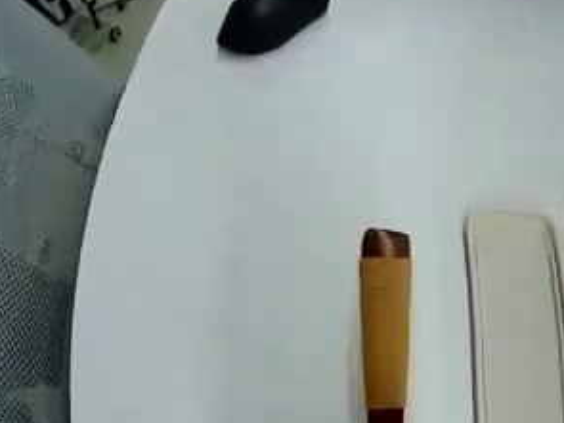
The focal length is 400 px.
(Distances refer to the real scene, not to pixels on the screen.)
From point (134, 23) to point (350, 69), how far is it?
7.189ft

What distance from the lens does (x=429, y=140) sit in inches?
9.95

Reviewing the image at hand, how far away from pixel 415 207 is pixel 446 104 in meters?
0.093

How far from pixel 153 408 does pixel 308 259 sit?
0.123 m

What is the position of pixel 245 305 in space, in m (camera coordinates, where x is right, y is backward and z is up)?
(-0.021, -0.218, -0.051)

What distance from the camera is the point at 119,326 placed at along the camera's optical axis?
0.745 ft

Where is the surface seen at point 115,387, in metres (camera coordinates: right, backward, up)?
(-0.104, -0.209, -0.096)

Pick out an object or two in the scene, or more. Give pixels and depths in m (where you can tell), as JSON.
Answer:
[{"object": "mouse", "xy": [274, 16], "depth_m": 0.307}, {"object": "white table", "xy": [280, 194], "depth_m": 0.249}, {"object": "wooden utensil", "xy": [385, 328]}]

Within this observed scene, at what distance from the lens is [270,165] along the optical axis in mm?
261

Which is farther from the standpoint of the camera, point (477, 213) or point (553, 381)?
point (477, 213)

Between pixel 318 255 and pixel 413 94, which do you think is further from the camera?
pixel 413 94

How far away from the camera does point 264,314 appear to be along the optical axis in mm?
213

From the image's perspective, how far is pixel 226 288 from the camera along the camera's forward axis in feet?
0.739

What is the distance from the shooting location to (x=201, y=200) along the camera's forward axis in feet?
0.848

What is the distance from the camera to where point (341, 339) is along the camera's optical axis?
199 mm

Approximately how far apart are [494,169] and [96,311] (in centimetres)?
27.1

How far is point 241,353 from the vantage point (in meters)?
0.205

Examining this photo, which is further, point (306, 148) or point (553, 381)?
point (306, 148)
